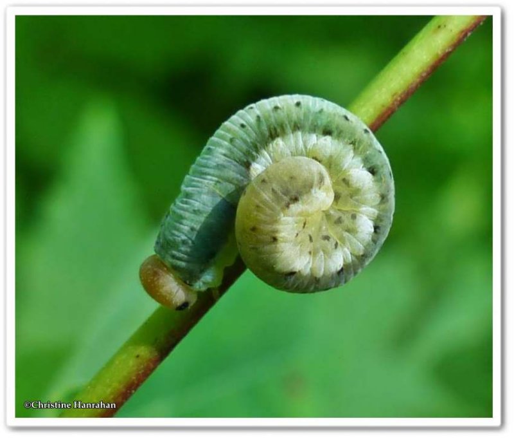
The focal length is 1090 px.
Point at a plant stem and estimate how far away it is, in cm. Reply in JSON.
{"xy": [180, 324], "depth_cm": 5.6}
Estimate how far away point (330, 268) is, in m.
0.062
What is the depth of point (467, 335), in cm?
8.1
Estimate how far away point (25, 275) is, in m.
0.075
